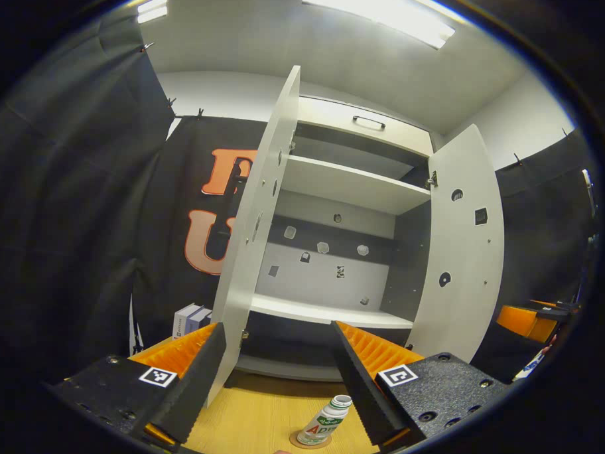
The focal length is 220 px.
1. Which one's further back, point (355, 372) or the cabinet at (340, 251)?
the cabinet at (340, 251)
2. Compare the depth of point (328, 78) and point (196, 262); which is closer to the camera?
point (196, 262)
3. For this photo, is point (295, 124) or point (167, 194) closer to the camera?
point (295, 124)
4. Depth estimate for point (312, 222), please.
about 0.794 m
